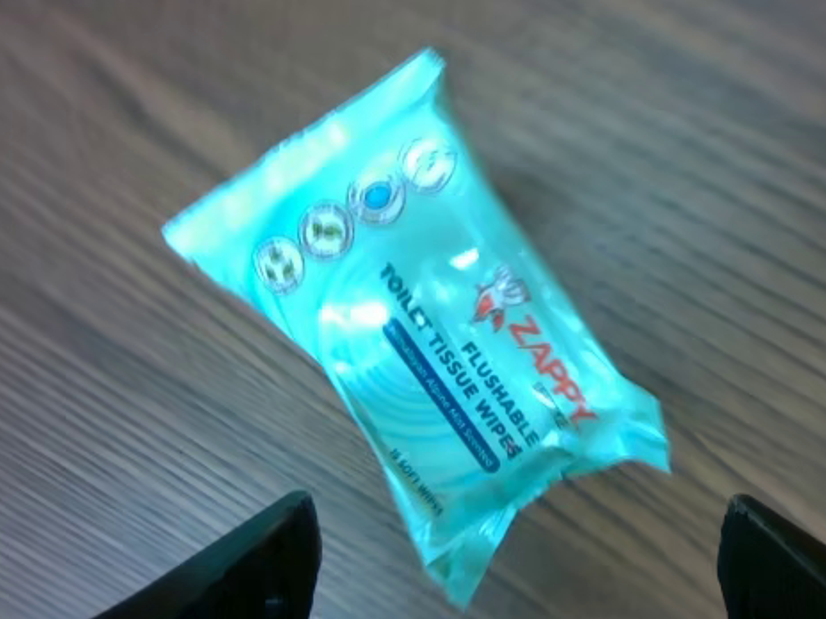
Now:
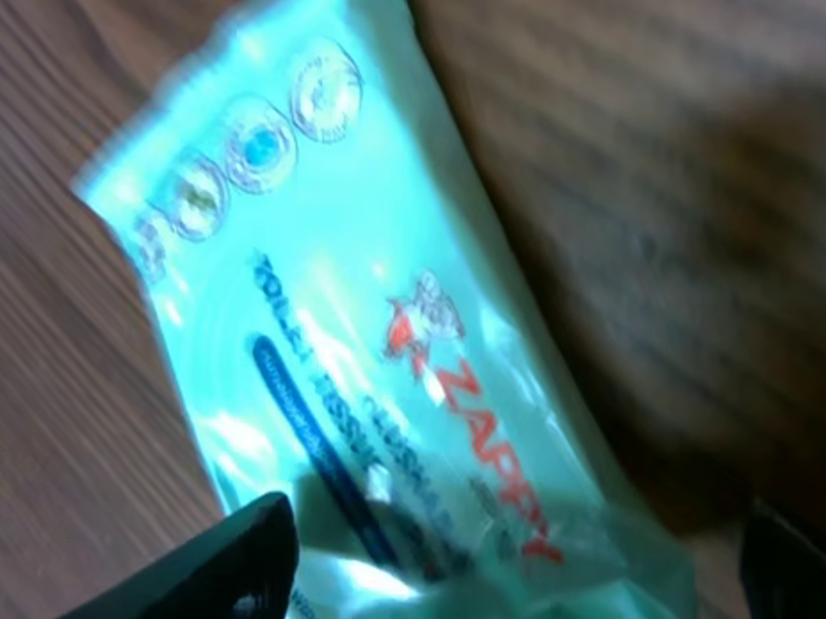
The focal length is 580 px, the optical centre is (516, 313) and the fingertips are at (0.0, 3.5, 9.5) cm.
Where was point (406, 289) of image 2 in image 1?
[488, 278]
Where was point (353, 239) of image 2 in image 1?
[451, 250]
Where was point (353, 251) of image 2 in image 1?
[451, 258]
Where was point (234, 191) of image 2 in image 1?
[357, 225]
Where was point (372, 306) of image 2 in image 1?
[465, 291]
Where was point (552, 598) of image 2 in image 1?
[593, 439]
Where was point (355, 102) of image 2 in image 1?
[451, 165]
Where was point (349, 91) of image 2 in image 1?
[446, 158]
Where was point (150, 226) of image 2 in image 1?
[274, 251]
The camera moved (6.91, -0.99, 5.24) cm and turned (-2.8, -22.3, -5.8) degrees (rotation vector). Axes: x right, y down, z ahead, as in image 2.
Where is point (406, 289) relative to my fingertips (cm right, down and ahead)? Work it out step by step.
In image 1: (488, 278)
Lens distortion: small
Without the rotation = (488, 278) rotated by (2.8, 22.3, 5.8) degrees = (727, 255)
Disparity in x = 727 - 406 = 321 px
Pixels from centre = 727 - 516 = 211 px
Depth = (focal length * move right - pixels from centre * move ahead) / disparity = (580 * 6.91 - 211 * 5.24) / 321 = (4007.8 - 1105.64) / 321 = 2902.16 / 321 = 9.0 cm
Right of the camera = (x - centre x) * depth / focal length = (406 - 516) * 9.0 / 580 = -1.7 cm
Down from the camera = (y - centre y) * depth / focal length = (289 - 313) * 9.0 / 580 = -0.4 cm
Offset = (right, down, depth) - fingertips = (-1.7, -0.4, 9.0) - (0.0, 3.5, 9.5) = (-1.7, -3.9, -0.5) cm
Between the fingers? no
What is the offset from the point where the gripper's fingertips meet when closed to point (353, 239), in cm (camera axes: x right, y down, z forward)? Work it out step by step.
In image 1: (451, 250)
Lens distortion: small
Without the rotation = (451, 250) rotated by (2.8, 22.3, 5.8) degrees = (690, 223)
Disparity in x = 690 - 353 = 337 px
Pixels from centre = 690 - 516 = 174 px
Depth = (focal length * move right - pixels from centre * move ahead) / disparity = (580 * 6.91 - 174 * 5.24) / 337 = (4007.8 - 911.76) / 337 = 3096.04 / 337 = 9.2 cm
Right of the camera = (x - centre x) * depth / focal length = (353 - 516) * 9.2 / 580 = -2.6 cm
Down from the camera = (y - centre y) * depth / focal length = (239 - 313) * 9.2 / 580 = -1.2 cm
Offset = (right, down, depth) - fingertips = (-2.6, -1.2, 9.2) - (0.0, 3.5, 9.5) = (-2.6, -4.7, -0.3) cm
Between the fingers? no
